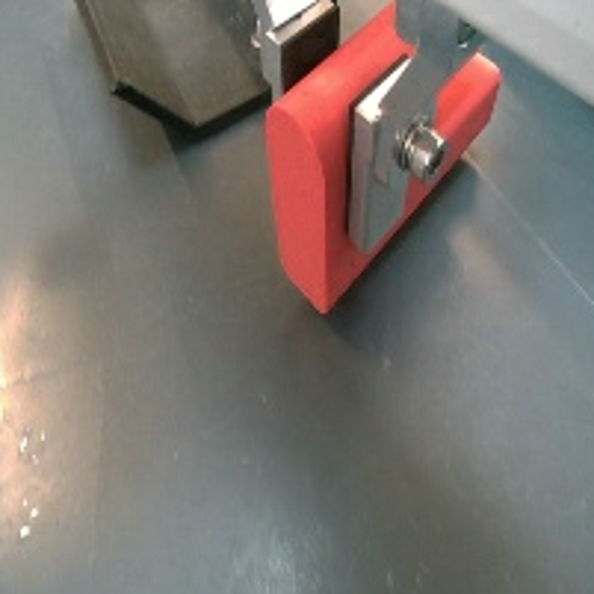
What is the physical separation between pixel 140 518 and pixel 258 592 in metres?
0.042

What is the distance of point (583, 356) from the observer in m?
0.158

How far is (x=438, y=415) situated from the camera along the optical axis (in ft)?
0.505

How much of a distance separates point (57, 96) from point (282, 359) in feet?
0.557

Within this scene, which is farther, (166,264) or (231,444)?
(166,264)

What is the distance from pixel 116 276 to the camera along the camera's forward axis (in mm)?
189

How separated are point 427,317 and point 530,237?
0.053 meters

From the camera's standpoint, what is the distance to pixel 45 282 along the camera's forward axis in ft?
0.624

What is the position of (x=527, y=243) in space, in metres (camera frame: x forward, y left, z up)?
(0.180, -0.092, 0.016)

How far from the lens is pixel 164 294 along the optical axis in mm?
183

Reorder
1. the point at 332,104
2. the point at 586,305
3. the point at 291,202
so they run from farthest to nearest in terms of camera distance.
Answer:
the point at 586,305, the point at 291,202, the point at 332,104

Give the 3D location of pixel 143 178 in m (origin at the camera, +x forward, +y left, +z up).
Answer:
(0.211, 0.070, 0.041)

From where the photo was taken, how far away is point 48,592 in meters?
0.141

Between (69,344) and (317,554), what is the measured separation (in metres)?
0.109

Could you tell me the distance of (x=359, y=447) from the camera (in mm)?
152

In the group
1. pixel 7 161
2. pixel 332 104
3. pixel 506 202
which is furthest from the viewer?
pixel 7 161

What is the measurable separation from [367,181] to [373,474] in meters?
0.070

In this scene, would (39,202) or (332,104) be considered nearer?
(332,104)

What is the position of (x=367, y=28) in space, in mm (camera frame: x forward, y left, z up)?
(136, -22, 61)

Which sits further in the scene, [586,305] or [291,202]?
[586,305]

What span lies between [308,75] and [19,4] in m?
0.247

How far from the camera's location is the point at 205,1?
10.10 inches

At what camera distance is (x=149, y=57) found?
0.732ft
